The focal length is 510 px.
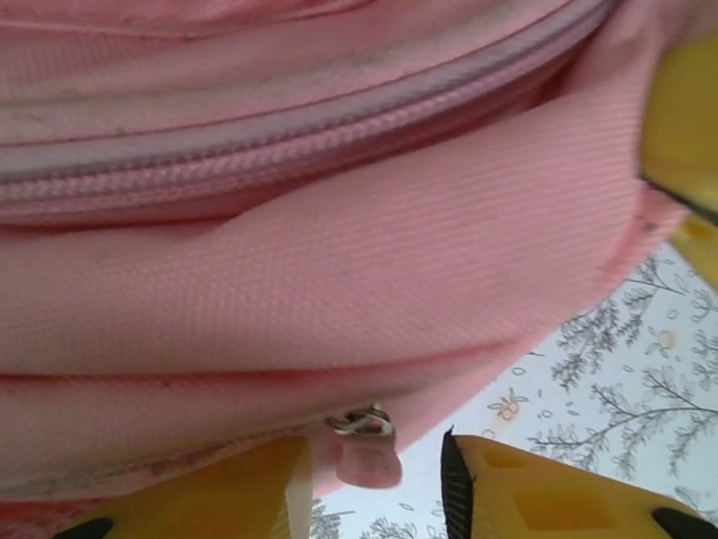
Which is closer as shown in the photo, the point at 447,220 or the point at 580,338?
the point at 447,220

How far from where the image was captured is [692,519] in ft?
0.199

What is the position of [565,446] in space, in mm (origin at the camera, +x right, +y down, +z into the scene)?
(91, 77, 221)

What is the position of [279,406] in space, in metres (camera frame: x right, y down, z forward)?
(-0.012, 0.020, 0.076)

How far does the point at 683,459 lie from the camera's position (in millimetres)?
241

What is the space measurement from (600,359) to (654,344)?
34 millimetres

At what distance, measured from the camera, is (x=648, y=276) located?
0.809ft

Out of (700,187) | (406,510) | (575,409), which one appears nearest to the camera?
(700,187)

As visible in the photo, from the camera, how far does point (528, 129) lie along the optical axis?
0.215 ft

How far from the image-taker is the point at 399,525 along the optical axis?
0.194m

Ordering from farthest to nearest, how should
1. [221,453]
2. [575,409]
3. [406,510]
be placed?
[575,409]
[406,510]
[221,453]

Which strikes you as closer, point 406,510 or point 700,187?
point 700,187

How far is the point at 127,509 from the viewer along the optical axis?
0.219 ft

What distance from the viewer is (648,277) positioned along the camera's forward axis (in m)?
0.247

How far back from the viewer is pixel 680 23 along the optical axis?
6.8 cm

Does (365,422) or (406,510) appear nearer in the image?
(365,422)

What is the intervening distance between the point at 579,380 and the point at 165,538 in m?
0.206

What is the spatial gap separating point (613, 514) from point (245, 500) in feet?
0.156

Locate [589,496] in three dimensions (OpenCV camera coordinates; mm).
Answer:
(31, 31, 68)

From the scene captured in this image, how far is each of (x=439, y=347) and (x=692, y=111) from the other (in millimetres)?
43

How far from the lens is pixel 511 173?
0.065 m

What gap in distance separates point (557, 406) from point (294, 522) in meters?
0.176
